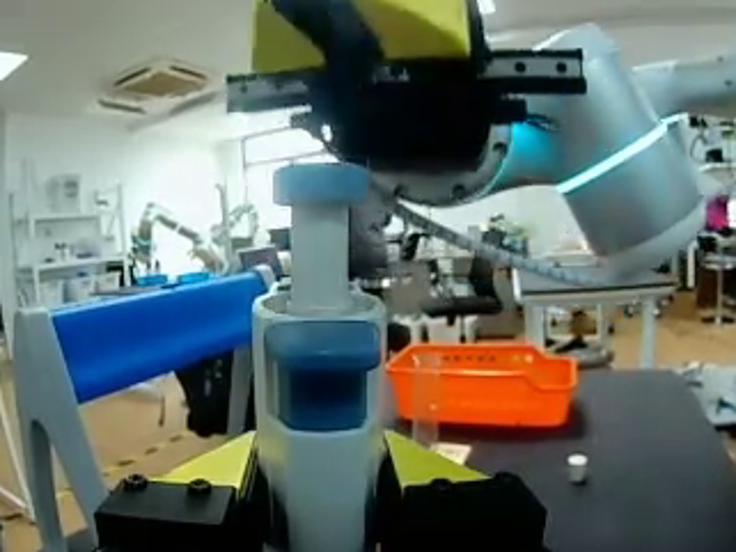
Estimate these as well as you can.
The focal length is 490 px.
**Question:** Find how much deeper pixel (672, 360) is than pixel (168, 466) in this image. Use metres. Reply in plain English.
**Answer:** It's 0.84 m farther away.

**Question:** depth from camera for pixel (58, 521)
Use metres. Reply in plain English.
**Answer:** Roughly 0.31 m.

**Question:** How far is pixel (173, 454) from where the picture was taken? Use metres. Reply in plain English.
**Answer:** Roughly 2.22 m from the viewpoint.

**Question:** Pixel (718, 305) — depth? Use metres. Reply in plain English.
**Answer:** Approximately 3.69 m.

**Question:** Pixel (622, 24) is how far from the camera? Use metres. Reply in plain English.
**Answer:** It's roughly 3.26 m from the lens.

